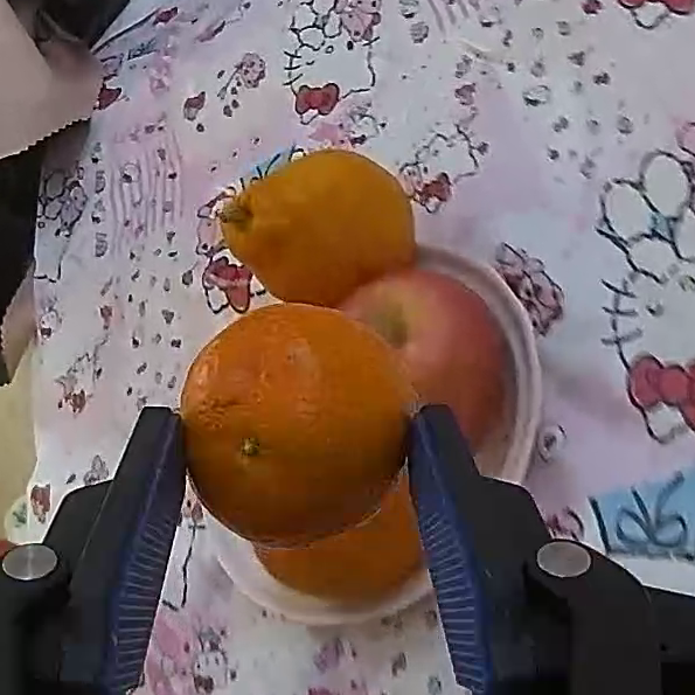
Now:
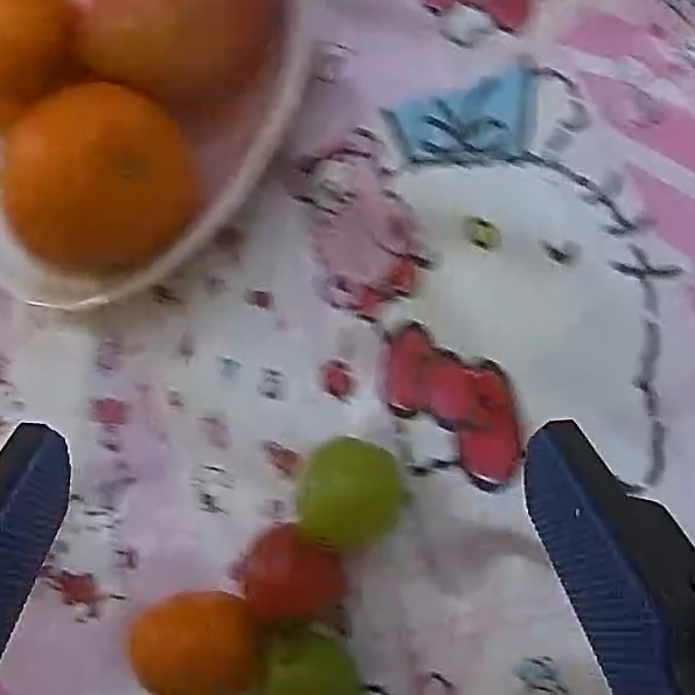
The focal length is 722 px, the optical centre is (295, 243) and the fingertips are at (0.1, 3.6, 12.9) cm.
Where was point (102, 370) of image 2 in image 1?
[319, 665]
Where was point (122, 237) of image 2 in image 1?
[354, 571]
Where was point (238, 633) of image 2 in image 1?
out of view
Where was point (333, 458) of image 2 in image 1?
out of view
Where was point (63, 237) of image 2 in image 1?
[298, 560]
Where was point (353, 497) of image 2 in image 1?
out of view
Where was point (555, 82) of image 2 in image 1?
out of view
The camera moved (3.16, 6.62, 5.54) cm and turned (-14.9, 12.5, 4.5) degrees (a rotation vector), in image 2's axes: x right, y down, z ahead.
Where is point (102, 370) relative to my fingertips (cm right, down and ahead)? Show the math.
Match in image 1: (319, 665)
Lens distortion: too large to triangulate
Estimated depth ≈ 28.3 cm
Right of the camera ≈ -7.8 cm
Down from the camera ≈ 5.2 cm
From the fingertips = (right, down, depth) - fingertips = (-7.8, 5.2, 28.3) - (0.1, 3.6, 12.9) = (-7.9, 1.6, 15.4) cm
If I closed now, would that point be between the fingertips? no
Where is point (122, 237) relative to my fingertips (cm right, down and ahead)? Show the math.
Match in image 1: (354, 571)
Lens distortion: too large to triangulate
Estimated depth ≈ 24.1 cm
Right of the camera = (x - centre x) * depth / focal length = (122 - 295) * 24.1 / 722 = -5.8 cm
Down from the camera = (y - centre y) * depth / focal length = (237 - 243) * 24.1 / 722 = -0.2 cm
From the fingertips = (right, down, depth) - fingertips = (-5.8, -0.2, 24.1) - (0.1, 3.6, 12.9) = (-5.9, -3.8, 11.2) cm
If I closed now, would that point be between the fingertips? no
